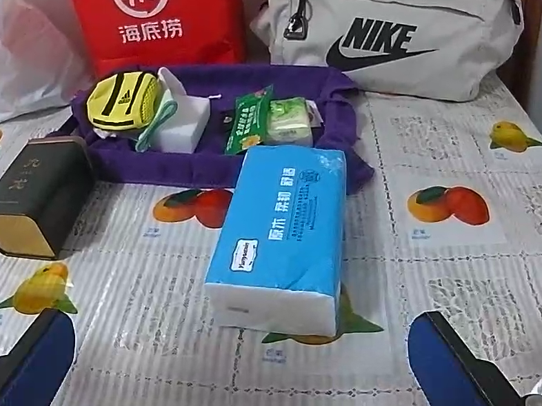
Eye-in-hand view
If this were one lens of a stereo pair, which would show the smaller disparity between left and right images: the blue tissue pack or the green fruit-snack packet at x=250, y=113?
a) the green fruit-snack packet b) the blue tissue pack
Answer: a
Using the usual image convention with the origin at the top-left corner, which has a smaller row index: the blue tissue pack or the green fruit-snack packet at x=250, y=113?
a) the green fruit-snack packet b) the blue tissue pack
Answer: a
If a scanner read this picture from top to bottom, which of the green fruit-snack packet at x=250, y=113 or the blue tissue pack would get scanned first?
a) the green fruit-snack packet b) the blue tissue pack
Answer: a
Which would a lidar pulse from the camera bounce back from sooner: the green fruit-snack packet at x=250, y=113 or the blue tissue pack?
a) the green fruit-snack packet b) the blue tissue pack
Answer: b
Imagine arms parked at each side of the frame. Which arm, left or right, would need to stretch less to reach the purple cloth tray at x=120, y=163?
a) right b) left
Answer: b
If the image were mistakenly rotated 180 degrees, which side of centre would the purple cloth tray at x=120, y=163 land on, right or left?
a) right b) left
Answer: a
